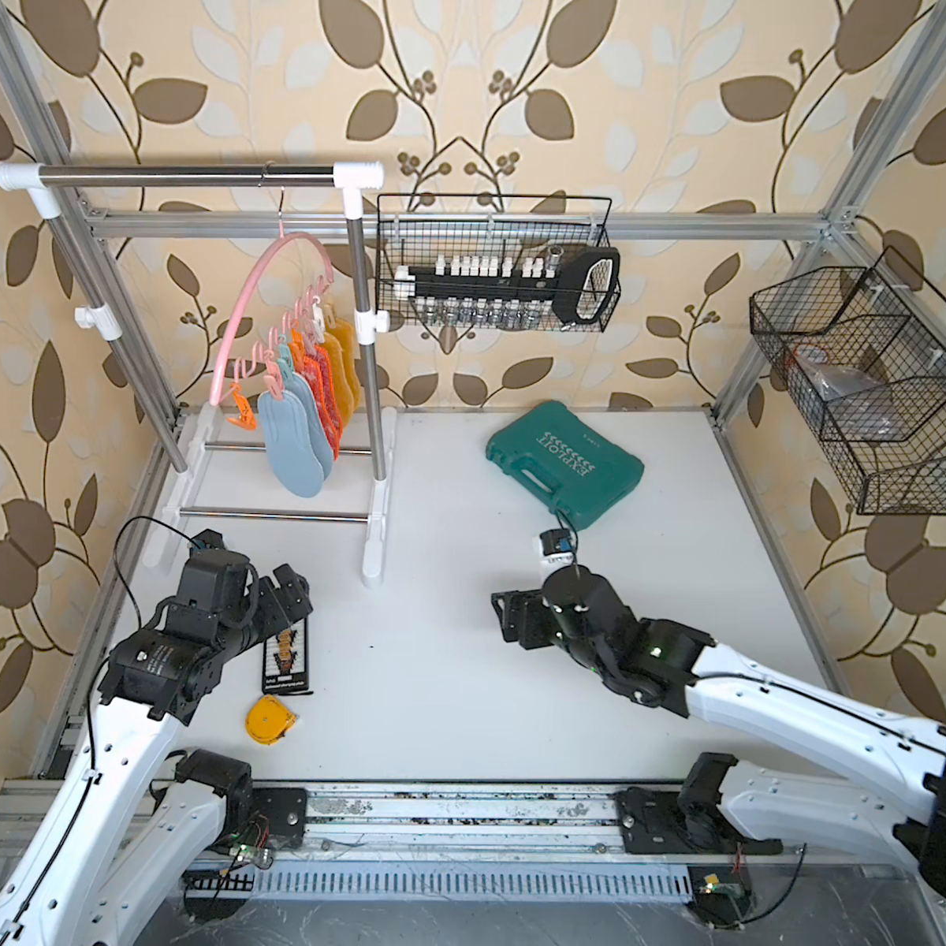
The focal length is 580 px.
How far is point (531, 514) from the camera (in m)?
1.068
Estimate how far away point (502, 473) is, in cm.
111.9
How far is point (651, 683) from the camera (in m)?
0.561
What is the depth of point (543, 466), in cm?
107.6
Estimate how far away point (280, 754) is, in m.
0.830
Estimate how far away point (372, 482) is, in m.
1.058
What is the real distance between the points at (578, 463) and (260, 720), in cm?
68.5
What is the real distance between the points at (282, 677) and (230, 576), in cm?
35.9
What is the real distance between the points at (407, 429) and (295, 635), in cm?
47.8
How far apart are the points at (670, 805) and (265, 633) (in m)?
0.569
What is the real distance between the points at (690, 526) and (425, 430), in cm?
52.6
